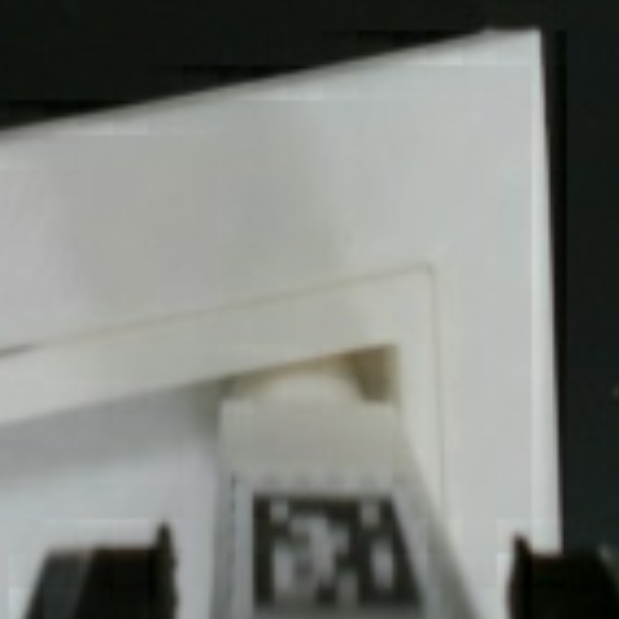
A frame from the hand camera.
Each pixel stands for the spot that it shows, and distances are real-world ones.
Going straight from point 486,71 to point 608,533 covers 7.6cm.
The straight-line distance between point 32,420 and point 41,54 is 4.4cm.
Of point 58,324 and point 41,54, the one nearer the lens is point 58,324.
